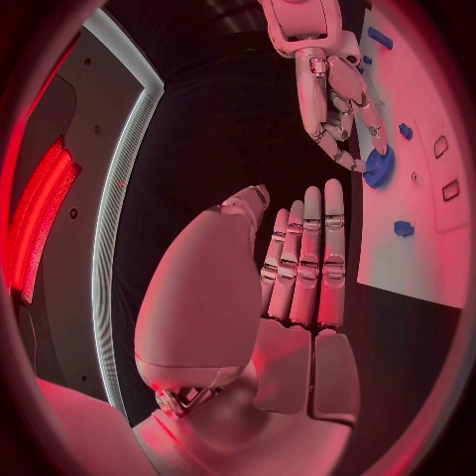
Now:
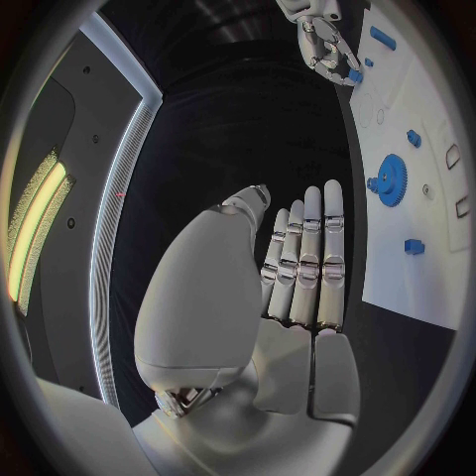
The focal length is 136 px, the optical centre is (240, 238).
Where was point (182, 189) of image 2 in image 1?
[185, 178]
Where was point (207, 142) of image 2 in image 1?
[210, 132]
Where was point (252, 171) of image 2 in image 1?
[254, 160]
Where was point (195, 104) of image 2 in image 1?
[198, 94]
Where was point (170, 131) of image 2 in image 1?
[172, 121]
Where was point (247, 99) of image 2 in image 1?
[249, 90]
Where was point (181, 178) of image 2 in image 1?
[184, 167]
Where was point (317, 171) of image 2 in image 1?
[318, 162]
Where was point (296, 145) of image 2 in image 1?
[297, 136]
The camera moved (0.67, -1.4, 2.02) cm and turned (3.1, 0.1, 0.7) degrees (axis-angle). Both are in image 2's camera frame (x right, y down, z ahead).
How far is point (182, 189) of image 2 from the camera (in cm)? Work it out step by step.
In image 1: (185, 178)
Lens distortion: too large to triangulate
Estimated depth ~ 73.8 cm
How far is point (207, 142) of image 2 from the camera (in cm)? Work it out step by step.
In image 1: (210, 132)
Lens distortion: too large to triangulate
Estimated depth ~ 71.4 cm
